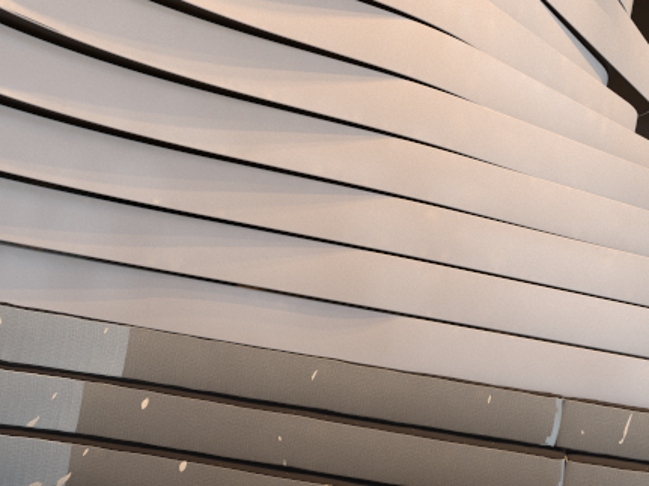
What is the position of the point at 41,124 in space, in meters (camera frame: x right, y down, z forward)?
(-0.77, -0.32, 3.57)

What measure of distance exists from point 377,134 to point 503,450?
1045mm

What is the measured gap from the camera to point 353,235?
4.12 m

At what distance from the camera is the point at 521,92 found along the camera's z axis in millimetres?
4701

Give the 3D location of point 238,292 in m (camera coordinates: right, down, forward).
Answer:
(-0.26, 0.15, 4.03)

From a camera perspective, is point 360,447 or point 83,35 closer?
point 83,35

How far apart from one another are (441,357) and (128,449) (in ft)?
3.51

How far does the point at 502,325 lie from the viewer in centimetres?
442

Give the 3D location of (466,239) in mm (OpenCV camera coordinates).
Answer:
(450, -7, 4340)

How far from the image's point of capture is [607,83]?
6507 millimetres

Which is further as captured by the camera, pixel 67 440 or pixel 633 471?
pixel 633 471

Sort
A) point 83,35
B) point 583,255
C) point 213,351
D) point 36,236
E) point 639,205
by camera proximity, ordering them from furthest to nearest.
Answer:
point 639,205 → point 583,255 → point 213,351 → point 36,236 → point 83,35

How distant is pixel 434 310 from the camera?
168 inches

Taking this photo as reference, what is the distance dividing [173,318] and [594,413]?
1428 millimetres

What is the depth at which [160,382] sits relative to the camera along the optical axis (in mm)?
3959

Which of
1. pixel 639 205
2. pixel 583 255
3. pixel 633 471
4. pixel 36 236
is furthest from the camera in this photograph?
pixel 639 205

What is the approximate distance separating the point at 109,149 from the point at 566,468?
173 cm

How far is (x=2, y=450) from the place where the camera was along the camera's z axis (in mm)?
3668

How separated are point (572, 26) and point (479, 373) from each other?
1788 mm

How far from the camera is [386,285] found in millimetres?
4178

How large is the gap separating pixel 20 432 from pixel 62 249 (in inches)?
21.3

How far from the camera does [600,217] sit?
481 cm

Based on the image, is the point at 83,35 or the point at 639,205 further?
the point at 639,205
